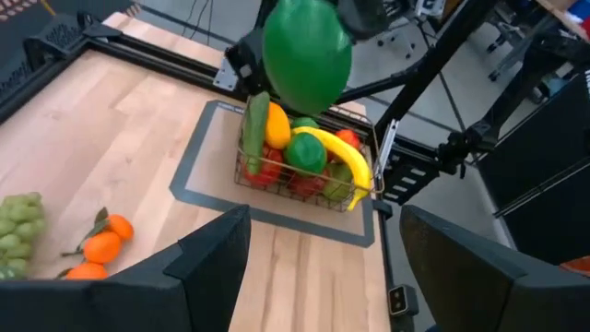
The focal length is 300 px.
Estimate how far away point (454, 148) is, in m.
0.828
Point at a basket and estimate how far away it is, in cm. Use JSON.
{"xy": [296, 184], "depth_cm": 57.2}
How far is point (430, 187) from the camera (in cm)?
223.0
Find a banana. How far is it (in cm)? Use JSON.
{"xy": [335, 144], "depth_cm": 55.8}
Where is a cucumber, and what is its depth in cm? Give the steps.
Location: (256, 109)
Edges: (242, 130), (264, 133)
Span in the image = sqrt((264 - 242)^2 + (133 - 130)^2) = 22 px
Physical span: about 3.9 cm
Depth = focal length * physical span / span in the image = 300 * 3.9 / 22 = 53.2 cm
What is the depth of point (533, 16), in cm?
411.7
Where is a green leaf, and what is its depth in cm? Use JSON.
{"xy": [103, 213], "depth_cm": 43.0}
